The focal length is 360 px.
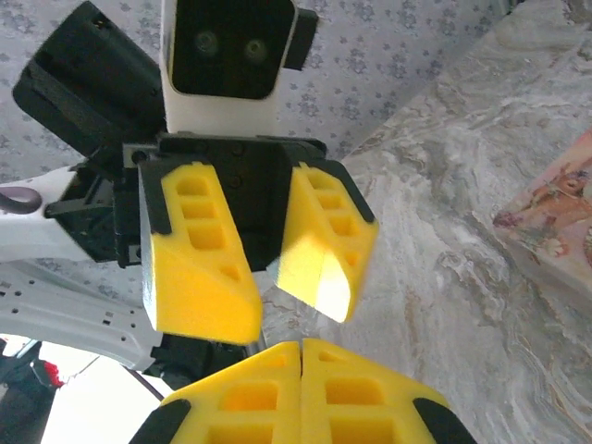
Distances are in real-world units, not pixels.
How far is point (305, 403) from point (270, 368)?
0.015m

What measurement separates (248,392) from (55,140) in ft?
2.002

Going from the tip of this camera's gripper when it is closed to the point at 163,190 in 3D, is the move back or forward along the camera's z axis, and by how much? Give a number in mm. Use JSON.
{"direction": "forward", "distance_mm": 22}

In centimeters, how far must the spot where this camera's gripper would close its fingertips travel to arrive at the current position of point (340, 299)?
3.4

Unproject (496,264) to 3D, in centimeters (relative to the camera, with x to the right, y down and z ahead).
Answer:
(21.6, 4.6, 39.2)

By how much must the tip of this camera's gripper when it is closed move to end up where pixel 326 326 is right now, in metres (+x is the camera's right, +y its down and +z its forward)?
(0.038, 0.106, 0.391)

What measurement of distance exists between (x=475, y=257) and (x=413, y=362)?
13.7 centimetres

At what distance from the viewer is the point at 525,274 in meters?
0.357

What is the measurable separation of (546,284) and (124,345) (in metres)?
0.438

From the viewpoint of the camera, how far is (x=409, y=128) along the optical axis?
607 mm

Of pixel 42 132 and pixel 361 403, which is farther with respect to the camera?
pixel 42 132

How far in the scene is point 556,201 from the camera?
301mm

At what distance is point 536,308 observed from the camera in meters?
0.344

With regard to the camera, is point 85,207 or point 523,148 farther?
point 523,148

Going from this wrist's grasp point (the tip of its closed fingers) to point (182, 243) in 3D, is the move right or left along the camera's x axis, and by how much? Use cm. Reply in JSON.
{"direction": "left", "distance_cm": 3.3}

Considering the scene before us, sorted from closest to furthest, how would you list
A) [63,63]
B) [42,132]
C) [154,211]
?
[154,211]
[63,63]
[42,132]

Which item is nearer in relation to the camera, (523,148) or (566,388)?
(566,388)

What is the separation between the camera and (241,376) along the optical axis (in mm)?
73

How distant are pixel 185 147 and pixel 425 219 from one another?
1.327 feet

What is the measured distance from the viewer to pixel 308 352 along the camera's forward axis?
8.3 centimetres

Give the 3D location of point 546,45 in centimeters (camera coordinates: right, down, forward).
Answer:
(36.0, -25.5, 51.8)

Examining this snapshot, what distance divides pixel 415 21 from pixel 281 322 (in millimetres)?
570

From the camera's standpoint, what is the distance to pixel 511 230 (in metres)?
0.311

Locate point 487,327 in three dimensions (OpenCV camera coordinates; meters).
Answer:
(0.191, 0.107, 0.361)

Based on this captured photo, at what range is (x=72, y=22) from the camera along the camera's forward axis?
0.567ft

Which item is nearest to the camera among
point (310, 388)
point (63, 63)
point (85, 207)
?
point (310, 388)

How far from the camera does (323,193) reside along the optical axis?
138 millimetres
